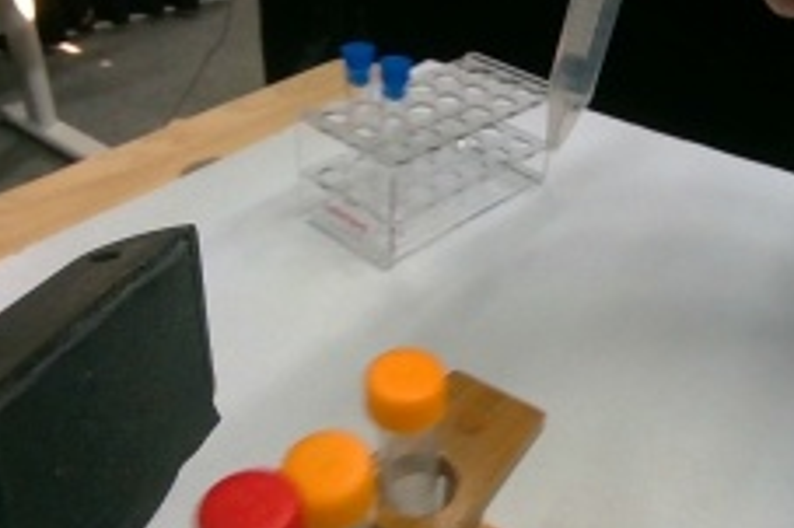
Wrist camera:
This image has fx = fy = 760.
1. Compared to 3 cm, is the orange cap at (407, 375) wider? Write 1 for yes and 0 for no.
0
2. From the orange cap at (407, 375), how far is the blue cap at (393, 64)? Give it in centimetres. Round it.
The 3D distance between the orange cap at (407, 375) and the blue cap at (393, 64) comes to 24 cm.
3. how far away is the orange cap at (407, 375) from the camera in this shot
Give it in centimetres. Round it.
The camera is separated from the orange cap at (407, 375) by 19 cm.
4. What is the depth value of the blue cap at (393, 64)? Give it in centimetres. Round it.
Along the camera's viewing axis, the blue cap at (393, 64) is 40 cm out.
